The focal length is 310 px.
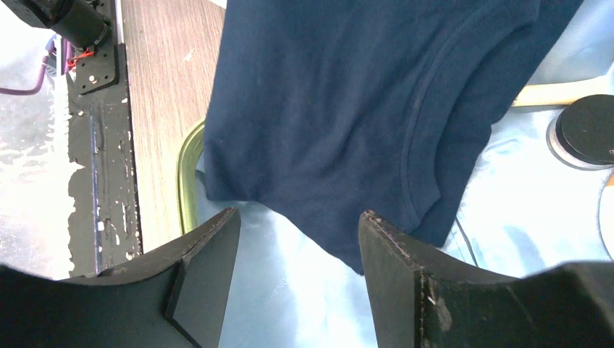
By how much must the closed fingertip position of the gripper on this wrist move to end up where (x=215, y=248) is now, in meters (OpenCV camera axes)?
(-0.028, 0.007, -0.039)

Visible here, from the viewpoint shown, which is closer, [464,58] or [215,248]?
[215,248]

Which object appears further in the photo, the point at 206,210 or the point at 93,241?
the point at 93,241

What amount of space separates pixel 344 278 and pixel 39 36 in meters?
0.636

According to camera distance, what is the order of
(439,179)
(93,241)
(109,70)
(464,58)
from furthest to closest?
(109,70)
(93,241)
(439,179)
(464,58)

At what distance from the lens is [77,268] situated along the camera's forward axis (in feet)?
1.287

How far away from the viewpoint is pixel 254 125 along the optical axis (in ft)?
0.816

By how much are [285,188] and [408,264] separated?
0.205m

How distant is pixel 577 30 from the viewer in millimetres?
250

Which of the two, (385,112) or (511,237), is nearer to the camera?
(385,112)

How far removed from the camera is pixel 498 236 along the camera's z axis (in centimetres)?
27.8

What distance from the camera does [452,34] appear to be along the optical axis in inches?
8.40

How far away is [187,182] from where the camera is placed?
255mm

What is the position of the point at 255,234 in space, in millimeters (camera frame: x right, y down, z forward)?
(-51, 61, 338)

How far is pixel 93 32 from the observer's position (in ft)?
1.507

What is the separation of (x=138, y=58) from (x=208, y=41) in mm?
117

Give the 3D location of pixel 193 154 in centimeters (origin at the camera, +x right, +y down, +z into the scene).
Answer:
(-9.3, -2.0, 26.5)

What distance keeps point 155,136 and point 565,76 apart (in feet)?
1.508

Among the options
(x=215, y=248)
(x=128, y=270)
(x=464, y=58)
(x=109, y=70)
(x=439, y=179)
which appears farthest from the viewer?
(x=109, y=70)

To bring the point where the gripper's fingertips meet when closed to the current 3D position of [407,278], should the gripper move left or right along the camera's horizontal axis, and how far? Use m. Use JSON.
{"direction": "right", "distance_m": 0.030}

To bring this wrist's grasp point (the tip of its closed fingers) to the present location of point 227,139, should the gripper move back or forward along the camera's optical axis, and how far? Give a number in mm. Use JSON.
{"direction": "forward", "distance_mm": 101}

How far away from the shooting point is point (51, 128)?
466 mm

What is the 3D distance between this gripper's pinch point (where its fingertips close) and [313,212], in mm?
133

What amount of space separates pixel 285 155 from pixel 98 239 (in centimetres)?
29.7

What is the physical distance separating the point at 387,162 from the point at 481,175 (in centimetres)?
10.3

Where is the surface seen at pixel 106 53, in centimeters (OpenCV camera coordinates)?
(-29.8, -18.8, 46.8)

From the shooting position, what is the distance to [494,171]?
0.930ft
